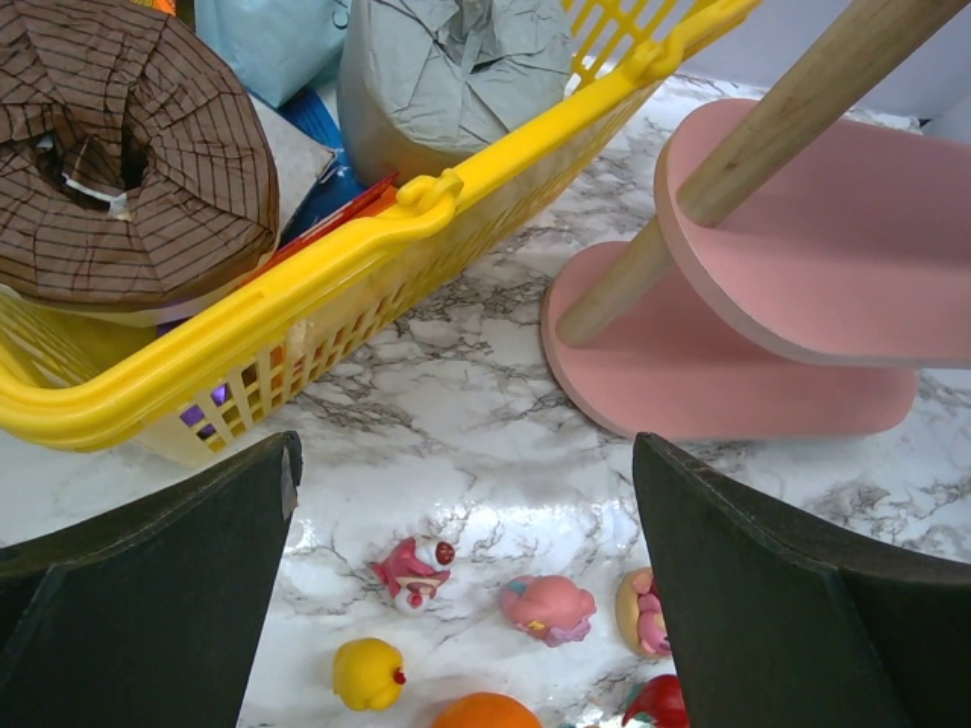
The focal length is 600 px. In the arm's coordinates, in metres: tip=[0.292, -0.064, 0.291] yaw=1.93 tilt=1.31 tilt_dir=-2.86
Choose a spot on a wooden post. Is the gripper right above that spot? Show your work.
Wooden post: at (871, 38)
Spot straight below the gripper: (352, 565)
Offset right in the image ≈ 0.142 m
Offset up in the image ≈ 0.159 m
Image right, in the arm's axes = (cos(yaw), sin(yaw)) = (cos(1.93), sin(1.93)) = (-0.352, 0.936)
Image up, in the arm's axes = (-sin(yaw), cos(yaw)) = (-0.936, -0.352)
Move = offset right × image right + offset up × image up = 0.142 × (-0.352, 0.936) + 0.159 × (-0.936, -0.352) = (-0.199, 0.077) m
Target = tip + move = (0.292, -0.064) + (-0.199, 0.077) = (0.093, 0.013) m
Distance to move = √((-0.199)² + 0.077²) = 0.213 m
Lined up (within 0.02 m)? 0.213 ≥ 0.02, so no
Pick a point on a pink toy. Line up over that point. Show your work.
Pink toy: at (548, 607)
Spot straight below the gripper: (352, 565)
Offset right in the image ≈ 0.115 m
Offset up in the image ≈ -0.026 m
Image right, in the arm's axes = (cos(yaw), sin(yaw)) = (cos(1.93), sin(1.93)) = (-0.352, 0.936)
Image up, in the arm's axes = (-sin(yaw), cos(yaw)) = (-0.936, -0.352)
Move = offset right × image right + offset up × image up = 0.115 × (-0.352, 0.936) + (-0.026) × (-0.936, -0.352) = (-0.016, 0.117) m
Target = tip + move = (0.292, -0.064) + (-0.016, 0.117) = (0.276, 0.053) m
Distance to move = √((-0.016)² + 0.117²) = 0.118 m
Lined up before moving (within 0.02 m)? 0.118 ≥ 0.02, so no
